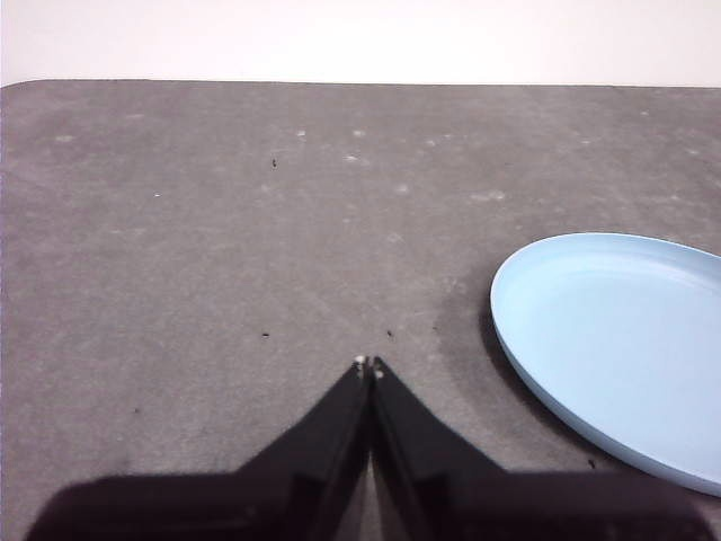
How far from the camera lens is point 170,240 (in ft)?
1.22

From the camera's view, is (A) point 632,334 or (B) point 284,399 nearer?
(B) point 284,399

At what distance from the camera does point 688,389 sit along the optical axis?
0.28m

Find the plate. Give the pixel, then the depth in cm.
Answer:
(631, 338), 30.6 cm

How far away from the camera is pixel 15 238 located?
1.187 ft

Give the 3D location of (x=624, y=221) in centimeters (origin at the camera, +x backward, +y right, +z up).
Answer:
(-43.8, 21.7, 4.2)

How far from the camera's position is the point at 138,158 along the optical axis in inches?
18.91

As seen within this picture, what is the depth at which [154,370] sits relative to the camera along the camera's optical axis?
270 millimetres

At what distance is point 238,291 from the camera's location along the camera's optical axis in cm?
32.8

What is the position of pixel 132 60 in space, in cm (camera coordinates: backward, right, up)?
(-67.3, -31.0, 27.6)

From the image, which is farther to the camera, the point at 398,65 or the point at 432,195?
the point at 398,65

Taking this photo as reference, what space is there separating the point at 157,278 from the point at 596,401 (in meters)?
0.27

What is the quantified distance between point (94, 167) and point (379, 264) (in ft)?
0.93

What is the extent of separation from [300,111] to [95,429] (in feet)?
1.54

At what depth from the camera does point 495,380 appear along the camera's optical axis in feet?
0.91

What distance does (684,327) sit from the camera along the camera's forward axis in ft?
1.04

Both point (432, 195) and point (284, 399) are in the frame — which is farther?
point (432, 195)

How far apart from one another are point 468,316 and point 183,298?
179 millimetres
